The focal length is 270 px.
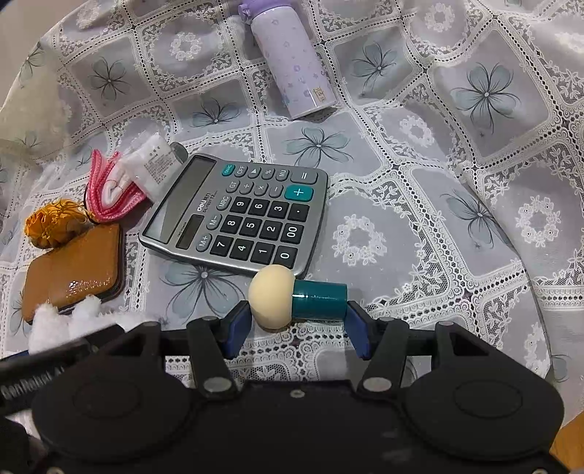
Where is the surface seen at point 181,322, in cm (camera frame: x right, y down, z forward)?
(-8.3, 5.8, 17.3)

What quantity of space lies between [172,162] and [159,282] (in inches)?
4.86

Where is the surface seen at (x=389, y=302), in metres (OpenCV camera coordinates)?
(0.058, 0.040, 0.167)

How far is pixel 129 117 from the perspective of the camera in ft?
1.095

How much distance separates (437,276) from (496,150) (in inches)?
5.91

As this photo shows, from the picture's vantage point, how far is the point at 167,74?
0.285 metres

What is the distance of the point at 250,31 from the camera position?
28.2cm

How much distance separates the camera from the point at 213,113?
35.1cm

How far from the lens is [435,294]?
0.165 m

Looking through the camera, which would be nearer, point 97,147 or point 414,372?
point 414,372

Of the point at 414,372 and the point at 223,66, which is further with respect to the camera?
the point at 223,66

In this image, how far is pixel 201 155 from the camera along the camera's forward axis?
0.260 meters

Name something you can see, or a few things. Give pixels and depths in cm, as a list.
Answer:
- cream-headed teal peg [298, 297]: 13.5 cm

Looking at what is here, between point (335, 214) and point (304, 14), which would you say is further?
point (304, 14)

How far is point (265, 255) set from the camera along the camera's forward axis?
0.639 feet

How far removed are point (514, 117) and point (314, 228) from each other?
0.203 meters

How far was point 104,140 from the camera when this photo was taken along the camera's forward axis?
34.8 centimetres

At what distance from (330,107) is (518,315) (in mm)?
309
